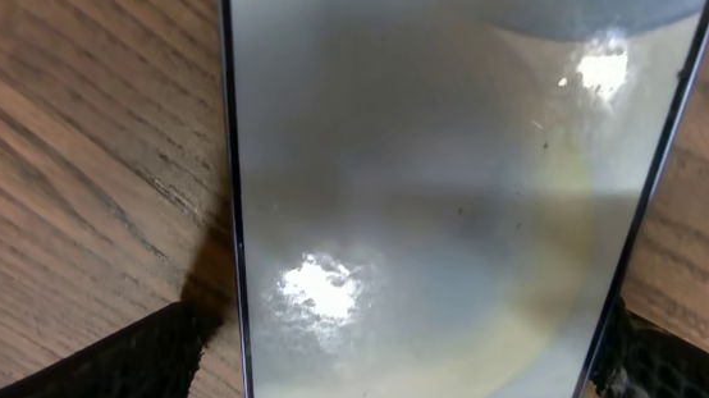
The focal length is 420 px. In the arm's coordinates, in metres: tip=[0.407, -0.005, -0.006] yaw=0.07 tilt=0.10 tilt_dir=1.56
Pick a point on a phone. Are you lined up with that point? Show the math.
Phone: pixel (460, 81)
Going straight down, the gripper lands at: (398, 326)
Offset right in the image ≈ 0.011 m
Offset up in the image ≈ 0.055 m
Image right, in the arm's axes = (cos(yaw), sin(yaw)) = (cos(0.07), sin(0.07)) = (0.998, 0.070)
Image up, in the arm's axes = (-sin(yaw), cos(yaw)) = (-0.070, 0.998)
Move = offset right × image right + offset up × image up = 0.011 × (0.998, 0.070) + 0.055 × (-0.070, 0.998) = (0.007, 0.056) m
Target = tip + move = (0.407, -0.005) + (0.007, 0.056) = (0.414, 0.051) m
Distance to move = √(0.007² + 0.056²) = 0.056 m
Lined up (within 0.02 m)? 0.056 ≥ 0.02, so no
